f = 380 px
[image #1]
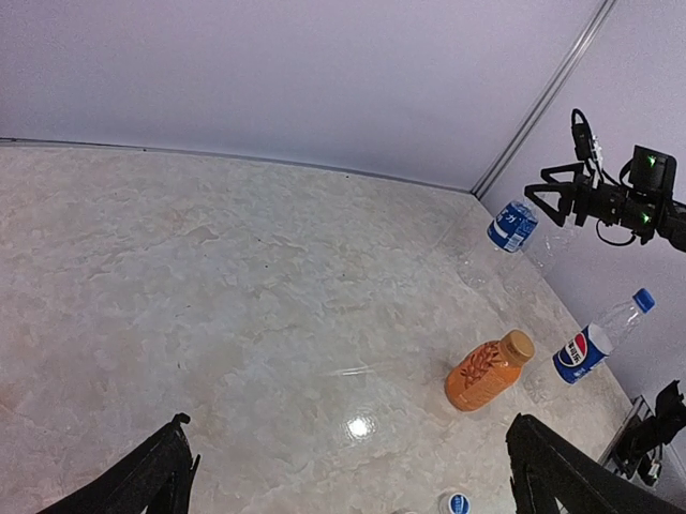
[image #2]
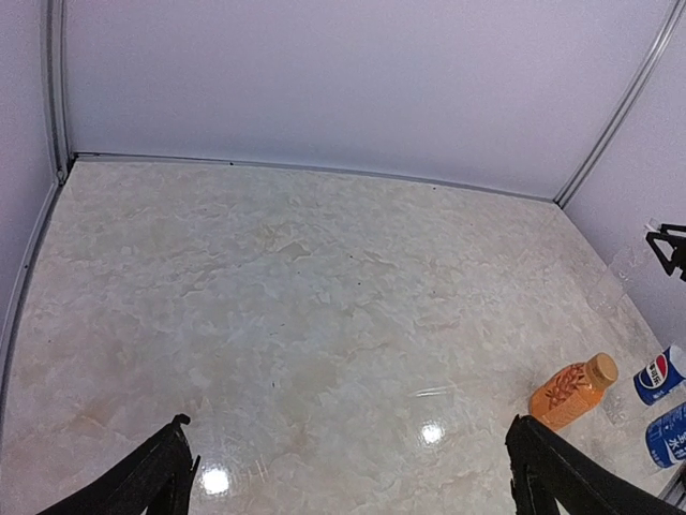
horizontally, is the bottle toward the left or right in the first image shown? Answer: Right.
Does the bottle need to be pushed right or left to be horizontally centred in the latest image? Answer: Left.
